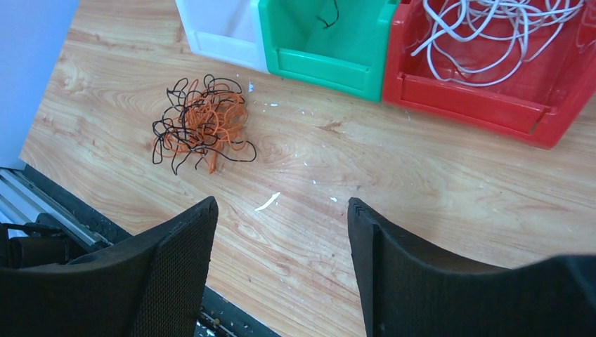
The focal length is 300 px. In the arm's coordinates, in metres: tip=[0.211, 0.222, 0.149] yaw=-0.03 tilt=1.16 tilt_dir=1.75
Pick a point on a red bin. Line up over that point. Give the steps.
Red bin: pixel (528, 107)
Going straight down, the gripper lands at: (356, 223)
Offset right in the image ≈ 0.128 m
Offset up in the image ≈ 0.068 m
Image right, in the arm's axes = (cos(yaw), sin(yaw)) = (cos(-0.03), sin(-0.03)) = (1.000, -0.030)
Image up, in the arm's axes = (-sin(yaw), cos(yaw)) = (0.030, 1.000)
Move = offset right · image right + offset up · image up = 0.128 · (1.000, -0.030) + 0.068 · (0.030, 1.000) = (0.130, 0.064) m
New position = tip + move = (0.211, 0.222) + (0.130, 0.064) = (0.341, 0.286) m
Distance to move = √(0.130² + 0.064²) = 0.145 m
Already lined up (within 0.02 m)? 0.145 ≥ 0.02, so no
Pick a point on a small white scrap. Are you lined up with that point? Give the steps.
Small white scrap: pixel (274, 196)
Going straight down, the gripper lands at: (356, 223)
Offset right in the image ≈ -0.084 m
Offset up in the image ≈ 0.028 m
Image right, in the arm's axes = (cos(yaw), sin(yaw)) = (cos(-0.03), sin(-0.03)) = (1.000, -0.030)
Image up, in the arm's axes = (-sin(yaw), cos(yaw)) = (0.030, 1.000)
Move = offset right · image right + offset up · image up = -0.084 · (1.000, -0.030) + 0.028 · (0.030, 1.000) = (-0.083, 0.031) m
New position = tip + move = (0.211, 0.222) + (-0.083, 0.031) = (0.128, 0.253) m
Distance to move = √((-0.083)² + 0.031²) = 0.089 m
Lined up (within 0.02 m)? 0.089 ≥ 0.02, so no
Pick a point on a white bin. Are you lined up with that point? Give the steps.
White bin: pixel (220, 21)
Going straight down, the gripper lands at: (356, 223)
Offset right in the image ≈ -0.150 m
Offset up in the image ≈ 0.245 m
Image right, in the arm's axes = (cos(yaw), sin(yaw)) = (cos(-0.03), sin(-0.03)) = (1.000, -0.030)
Image up, in the arm's axes = (-sin(yaw), cos(yaw)) = (0.030, 1.000)
Move = offset right · image right + offset up · image up = -0.150 · (1.000, -0.030) + 0.245 · (0.030, 1.000) = (-0.143, 0.249) m
New position = tip + move = (0.211, 0.222) + (-0.143, 0.249) = (0.068, 0.471) m
Distance to move = √((-0.143)² + 0.249²) = 0.287 m
Lined up (within 0.02 m)? 0.287 ≥ 0.02, so no
